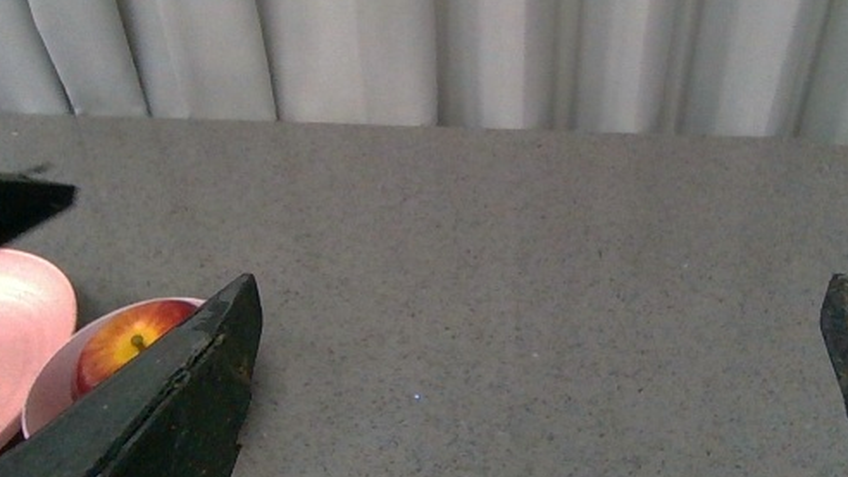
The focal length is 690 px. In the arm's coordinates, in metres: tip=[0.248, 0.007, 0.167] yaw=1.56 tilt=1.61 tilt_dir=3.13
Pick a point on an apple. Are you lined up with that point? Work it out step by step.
Apple: pixel (138, 326)
Spot straight below the gripper: below the image
Gap right in the image ≈ -0.207 m
Gap up in the image ≈ 0.222 m
Image right, in the arm's axes = (cos(yaw), sin(yaw)) = (cos(1.56), sin(1.56)) = (0.011, 1.000)
Image up, in the arm's axes = (-sin(yaw), cos(yaw)) = (-1.000, 0.011)
Move = gap right × image right + gap up × image up = -0.207 × (0.011, 1.000) + 0.222 × (-1.000, 0.011) = (-0.224, -0.205) m
Goal = tip + move = (0.248, 0.007) + (-0.224, -0.205) = (0.024, -0.198) m
Length of the move = √((-0.224)² + (-0.205)²) = 0.304 m
Lined up (within 0.02 m)? 0.304 ≥ 0.02, so no
